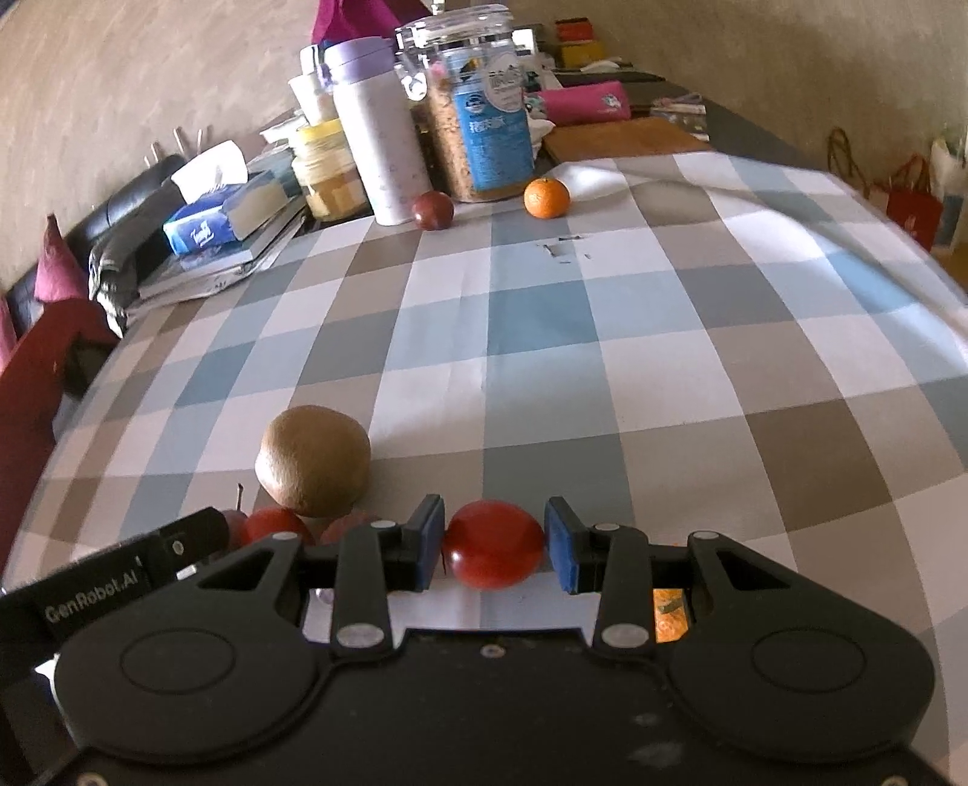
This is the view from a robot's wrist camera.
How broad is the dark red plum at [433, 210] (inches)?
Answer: About 1.4 inches
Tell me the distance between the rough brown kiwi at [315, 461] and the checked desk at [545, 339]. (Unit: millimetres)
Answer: About 141 millimetres
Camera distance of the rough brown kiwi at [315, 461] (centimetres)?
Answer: About 17.6 centimetres
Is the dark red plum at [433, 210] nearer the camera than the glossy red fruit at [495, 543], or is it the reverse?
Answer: The glossy red fruit
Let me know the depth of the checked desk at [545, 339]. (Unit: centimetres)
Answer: About 25.3 centimetres
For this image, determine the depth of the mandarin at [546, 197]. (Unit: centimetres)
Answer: About 33.9 centimetres
